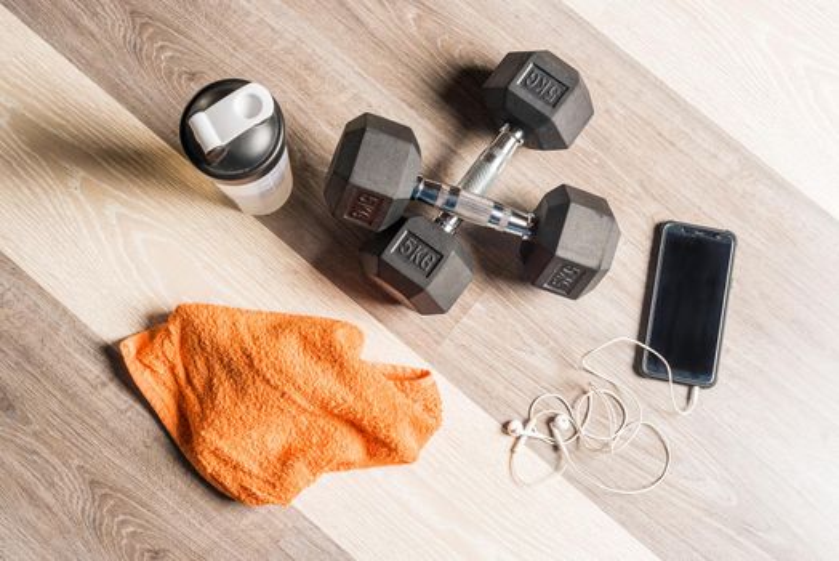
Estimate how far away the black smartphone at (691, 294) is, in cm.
86.0
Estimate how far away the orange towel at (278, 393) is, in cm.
81.1
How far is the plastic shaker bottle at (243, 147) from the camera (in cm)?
65.3
